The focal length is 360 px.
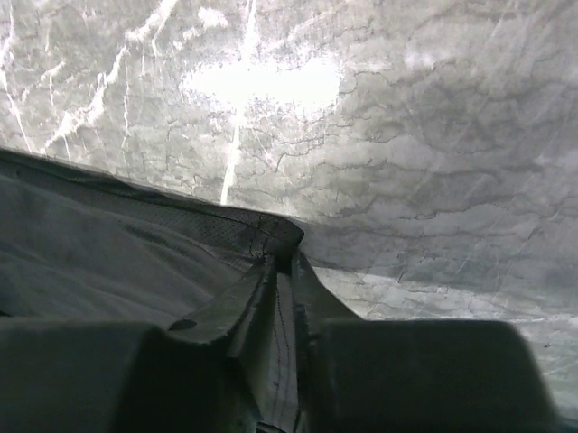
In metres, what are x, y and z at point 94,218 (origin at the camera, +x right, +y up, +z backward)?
(-0.106, -0.002, -0.186)

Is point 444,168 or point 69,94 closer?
point 444,168

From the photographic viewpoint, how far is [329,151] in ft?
0.375

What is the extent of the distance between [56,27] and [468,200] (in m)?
0.149

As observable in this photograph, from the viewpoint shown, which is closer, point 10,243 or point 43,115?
point 43,115

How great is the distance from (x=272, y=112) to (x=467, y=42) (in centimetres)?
5.7

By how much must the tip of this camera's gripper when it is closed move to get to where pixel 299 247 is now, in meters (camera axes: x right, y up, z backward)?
(0.007, 0.005, 0.001)

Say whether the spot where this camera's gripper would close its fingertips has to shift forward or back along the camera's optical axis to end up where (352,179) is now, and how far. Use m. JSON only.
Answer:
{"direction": "back", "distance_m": 0.032}

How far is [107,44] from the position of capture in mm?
119

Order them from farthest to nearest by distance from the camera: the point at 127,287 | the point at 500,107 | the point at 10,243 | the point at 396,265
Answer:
1. the point at 10,243
2. the point at 127,287
3. the point at 396,265
4. the point at 500,107

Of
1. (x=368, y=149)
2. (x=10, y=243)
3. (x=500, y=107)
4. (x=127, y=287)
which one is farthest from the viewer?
(x=10, y=243)

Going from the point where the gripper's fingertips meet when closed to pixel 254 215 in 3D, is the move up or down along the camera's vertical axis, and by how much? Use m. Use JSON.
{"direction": "up", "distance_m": 0.018}

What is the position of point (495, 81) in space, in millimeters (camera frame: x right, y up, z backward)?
(48, 32, -85)

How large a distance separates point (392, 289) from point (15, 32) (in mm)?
173

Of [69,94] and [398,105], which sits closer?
[398,105]

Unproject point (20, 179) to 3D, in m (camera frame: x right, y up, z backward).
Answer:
(-0.149, 0.019, -0.189)

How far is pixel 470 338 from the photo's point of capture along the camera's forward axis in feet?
0.107

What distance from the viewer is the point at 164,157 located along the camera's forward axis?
14.3 centimetres

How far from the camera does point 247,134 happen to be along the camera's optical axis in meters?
0.122

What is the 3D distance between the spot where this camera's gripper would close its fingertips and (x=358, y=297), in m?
0.037

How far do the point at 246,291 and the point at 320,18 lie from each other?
75 mm

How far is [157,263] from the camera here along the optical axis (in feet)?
0.622

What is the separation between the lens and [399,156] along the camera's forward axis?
0.107 meters

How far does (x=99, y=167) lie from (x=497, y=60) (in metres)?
0.160

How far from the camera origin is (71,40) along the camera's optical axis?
123 mm

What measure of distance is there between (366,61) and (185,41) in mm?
56

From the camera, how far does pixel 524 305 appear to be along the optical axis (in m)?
0.125
